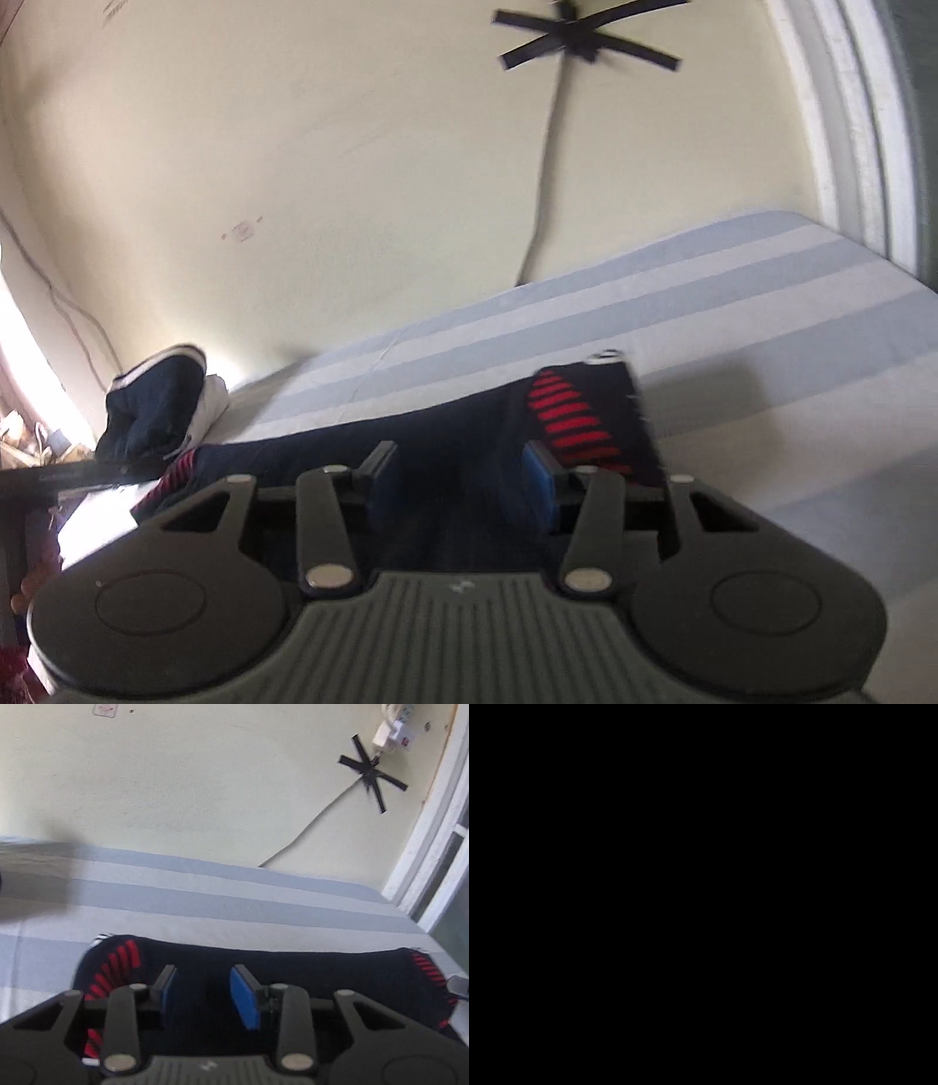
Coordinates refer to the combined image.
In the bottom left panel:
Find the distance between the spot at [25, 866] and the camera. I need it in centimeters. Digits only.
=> 31.2
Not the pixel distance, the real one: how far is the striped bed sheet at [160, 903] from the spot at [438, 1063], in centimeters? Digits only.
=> 32.3
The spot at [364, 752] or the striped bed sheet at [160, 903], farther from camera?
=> spot at [364, 752]
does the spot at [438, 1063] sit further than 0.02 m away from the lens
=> Yes.
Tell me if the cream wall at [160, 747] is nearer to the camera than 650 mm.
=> Yes.
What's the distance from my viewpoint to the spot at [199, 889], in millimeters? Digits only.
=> 403
